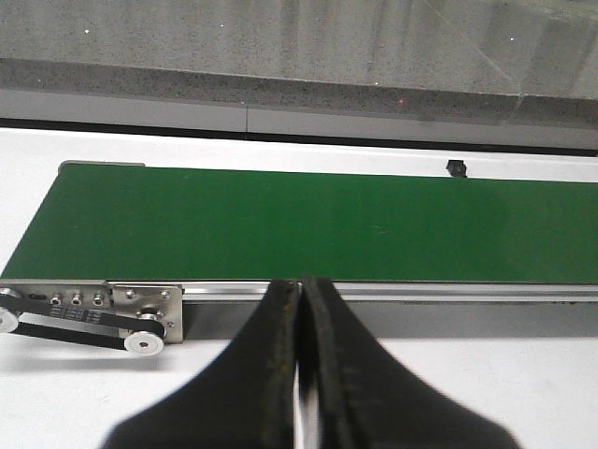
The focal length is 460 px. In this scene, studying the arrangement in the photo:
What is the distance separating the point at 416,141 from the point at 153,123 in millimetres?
378

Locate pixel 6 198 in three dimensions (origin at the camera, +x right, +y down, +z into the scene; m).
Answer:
(-0.319, -0.005, 0.502)

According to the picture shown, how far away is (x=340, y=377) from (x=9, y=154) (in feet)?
2.02

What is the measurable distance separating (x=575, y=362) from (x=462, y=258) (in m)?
0.14

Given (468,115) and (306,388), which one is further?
(468,115)

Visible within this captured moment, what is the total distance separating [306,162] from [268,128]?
0.08 m

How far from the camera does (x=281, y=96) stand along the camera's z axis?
0.61 meters

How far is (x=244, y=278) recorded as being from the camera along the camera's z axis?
1.168 feet

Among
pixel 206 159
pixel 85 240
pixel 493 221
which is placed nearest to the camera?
pixel 85 240

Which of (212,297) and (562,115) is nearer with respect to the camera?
(212,297)

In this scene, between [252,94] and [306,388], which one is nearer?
[306,388]

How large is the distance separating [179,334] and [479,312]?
279 mm

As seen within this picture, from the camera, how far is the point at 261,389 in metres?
0.07

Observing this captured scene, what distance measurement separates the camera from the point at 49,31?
2.109ft

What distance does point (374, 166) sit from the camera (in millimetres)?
630

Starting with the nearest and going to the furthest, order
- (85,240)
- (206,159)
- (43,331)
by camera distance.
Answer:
1. (43,331)
2. (85,240)
3. (206,159)

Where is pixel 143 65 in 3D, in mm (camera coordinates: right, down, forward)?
(-198, -175, 583)

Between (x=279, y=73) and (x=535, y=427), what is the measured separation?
474 millimetres

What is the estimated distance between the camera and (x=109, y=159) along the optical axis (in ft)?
1.90

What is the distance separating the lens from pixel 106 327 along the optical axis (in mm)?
348

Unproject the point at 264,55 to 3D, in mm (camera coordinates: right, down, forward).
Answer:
(-50, -211, 654)

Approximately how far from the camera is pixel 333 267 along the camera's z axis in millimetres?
374

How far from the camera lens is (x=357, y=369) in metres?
0.07
